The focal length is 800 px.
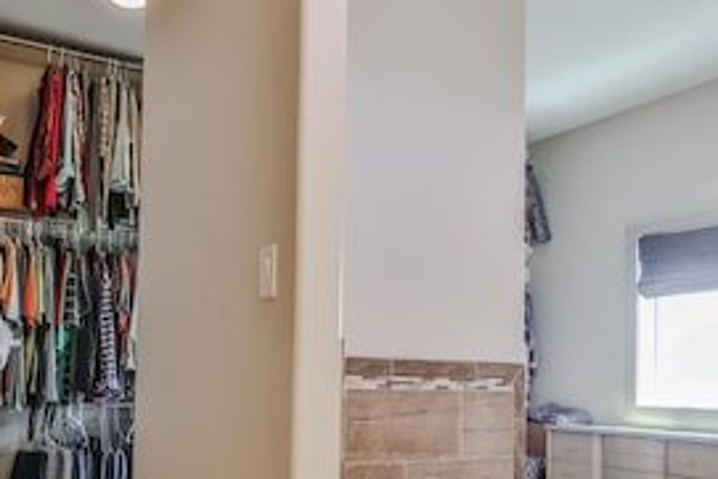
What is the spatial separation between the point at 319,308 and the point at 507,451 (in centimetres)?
205

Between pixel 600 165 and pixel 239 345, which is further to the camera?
pixel 600 165

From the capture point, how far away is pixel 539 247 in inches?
228

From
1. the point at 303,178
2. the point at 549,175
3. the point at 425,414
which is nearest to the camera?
the point at 303,178

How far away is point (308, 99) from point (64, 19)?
3.00 metres

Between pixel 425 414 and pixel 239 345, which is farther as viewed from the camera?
pixel 425 414

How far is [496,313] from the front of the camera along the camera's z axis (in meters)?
3.44

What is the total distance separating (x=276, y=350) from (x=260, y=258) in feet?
0.71

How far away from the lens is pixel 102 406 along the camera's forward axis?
14.4ft

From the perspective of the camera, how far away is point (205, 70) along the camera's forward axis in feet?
7.03

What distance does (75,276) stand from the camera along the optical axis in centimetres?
415

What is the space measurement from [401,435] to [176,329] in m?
1.26

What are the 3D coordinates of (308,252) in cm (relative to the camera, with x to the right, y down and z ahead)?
(-10, 3, 160)

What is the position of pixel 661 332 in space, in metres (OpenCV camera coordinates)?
(1.89, 0.60, 4.94)

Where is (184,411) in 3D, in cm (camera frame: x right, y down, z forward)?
(-46, 46, 208)

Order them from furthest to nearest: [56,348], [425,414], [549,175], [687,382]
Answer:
[549,175], [687,382], [56,348], [425,414]

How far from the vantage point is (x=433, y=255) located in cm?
332

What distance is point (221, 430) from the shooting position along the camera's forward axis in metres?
1.86

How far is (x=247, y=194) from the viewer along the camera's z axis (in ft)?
6.05

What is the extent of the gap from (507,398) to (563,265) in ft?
7.81

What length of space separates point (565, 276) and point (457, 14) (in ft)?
8.45

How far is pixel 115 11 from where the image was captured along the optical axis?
4.07 m

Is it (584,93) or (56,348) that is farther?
(584,93)
